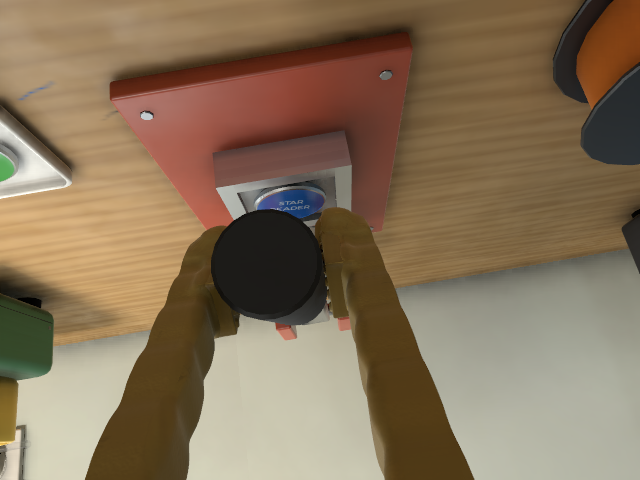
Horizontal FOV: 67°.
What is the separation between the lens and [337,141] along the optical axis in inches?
11.35

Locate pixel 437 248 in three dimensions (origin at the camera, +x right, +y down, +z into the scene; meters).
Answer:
(0.139, 0.010, 0.574)

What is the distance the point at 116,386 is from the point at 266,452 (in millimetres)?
237

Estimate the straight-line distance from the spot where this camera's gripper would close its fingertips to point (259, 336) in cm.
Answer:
56.1

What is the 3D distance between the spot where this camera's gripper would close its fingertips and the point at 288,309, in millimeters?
57

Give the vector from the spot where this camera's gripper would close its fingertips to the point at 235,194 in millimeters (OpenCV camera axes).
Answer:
(-37, -32, 120)

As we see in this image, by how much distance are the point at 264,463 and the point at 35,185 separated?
0.492 m

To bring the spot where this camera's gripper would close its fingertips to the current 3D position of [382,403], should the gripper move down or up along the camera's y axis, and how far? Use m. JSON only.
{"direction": "down", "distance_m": 0.023}

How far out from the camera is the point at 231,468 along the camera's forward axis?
2.136 ft

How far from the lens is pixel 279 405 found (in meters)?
0.676

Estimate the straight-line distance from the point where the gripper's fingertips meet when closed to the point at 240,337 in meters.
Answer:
0.567

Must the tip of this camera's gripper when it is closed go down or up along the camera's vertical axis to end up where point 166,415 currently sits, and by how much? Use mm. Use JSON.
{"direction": "down", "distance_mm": 28}

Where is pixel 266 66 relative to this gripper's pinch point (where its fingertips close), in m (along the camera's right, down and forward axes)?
(-0.012, -0.089, 0.063)

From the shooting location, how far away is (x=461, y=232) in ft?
1.753

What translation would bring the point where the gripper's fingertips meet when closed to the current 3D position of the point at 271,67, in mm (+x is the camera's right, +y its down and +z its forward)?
(-10, -88, 63)

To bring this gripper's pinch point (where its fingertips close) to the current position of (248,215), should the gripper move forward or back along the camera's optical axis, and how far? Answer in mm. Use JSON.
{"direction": "back", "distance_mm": 50}

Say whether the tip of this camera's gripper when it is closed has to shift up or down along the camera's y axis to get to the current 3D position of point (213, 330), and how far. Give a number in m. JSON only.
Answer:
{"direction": "down", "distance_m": 0.021}

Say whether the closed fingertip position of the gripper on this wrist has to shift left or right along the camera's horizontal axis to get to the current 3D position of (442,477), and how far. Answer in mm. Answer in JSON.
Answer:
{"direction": "right", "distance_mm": 31}

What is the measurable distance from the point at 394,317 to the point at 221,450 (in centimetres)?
63.2

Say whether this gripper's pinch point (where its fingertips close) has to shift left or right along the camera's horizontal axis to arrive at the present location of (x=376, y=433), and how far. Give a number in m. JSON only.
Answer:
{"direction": "right", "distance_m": 0.023}
